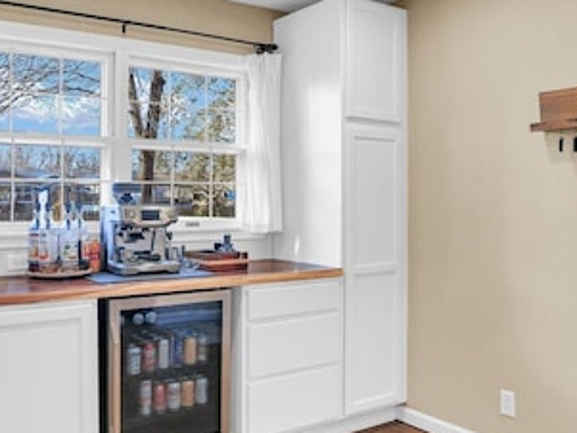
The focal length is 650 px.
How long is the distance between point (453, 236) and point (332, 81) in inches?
44.0

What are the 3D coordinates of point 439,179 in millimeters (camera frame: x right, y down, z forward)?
(865, -216, 3785)

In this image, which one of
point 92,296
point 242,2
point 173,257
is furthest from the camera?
point 242,2

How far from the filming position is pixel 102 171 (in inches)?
141

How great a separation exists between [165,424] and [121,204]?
1136 millimetres

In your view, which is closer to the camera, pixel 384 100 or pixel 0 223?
pixel 0 223

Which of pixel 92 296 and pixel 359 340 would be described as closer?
pixel 92 296

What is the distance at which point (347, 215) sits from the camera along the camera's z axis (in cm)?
371

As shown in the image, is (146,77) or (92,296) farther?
(146,77)

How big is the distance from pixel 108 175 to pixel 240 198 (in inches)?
34.7

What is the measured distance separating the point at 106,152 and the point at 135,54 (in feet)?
1.88

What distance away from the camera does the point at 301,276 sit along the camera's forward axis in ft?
11.6

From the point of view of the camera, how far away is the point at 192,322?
327 cm

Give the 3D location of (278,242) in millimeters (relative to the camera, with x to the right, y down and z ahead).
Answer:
(-67, 165, 4145)

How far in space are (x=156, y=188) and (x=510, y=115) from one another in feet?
6.59

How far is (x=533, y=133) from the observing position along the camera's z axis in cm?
332

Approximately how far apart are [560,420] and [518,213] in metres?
1.02

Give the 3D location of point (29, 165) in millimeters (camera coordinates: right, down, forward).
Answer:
(-1376, -270, 3369)

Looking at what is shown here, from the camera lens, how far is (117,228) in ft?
10.7

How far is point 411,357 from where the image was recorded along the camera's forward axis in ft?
13.1

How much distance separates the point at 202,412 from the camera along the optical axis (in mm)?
3305

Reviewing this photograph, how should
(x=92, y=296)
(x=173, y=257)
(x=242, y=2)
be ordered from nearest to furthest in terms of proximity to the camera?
1. (x=92, y=296)
2. (x=173, y=257)
3. (x=242, y=2)

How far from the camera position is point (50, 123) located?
135 inches
